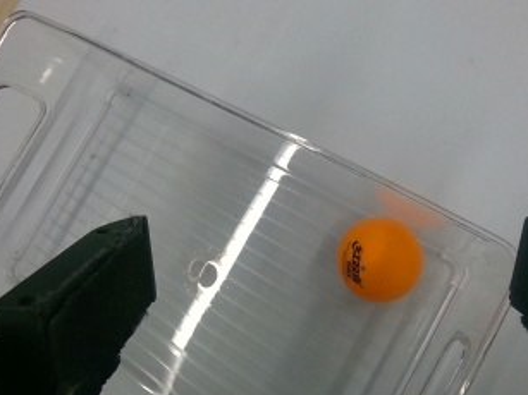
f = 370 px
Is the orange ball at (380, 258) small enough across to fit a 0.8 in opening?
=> No.
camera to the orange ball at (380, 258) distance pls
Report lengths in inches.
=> 6
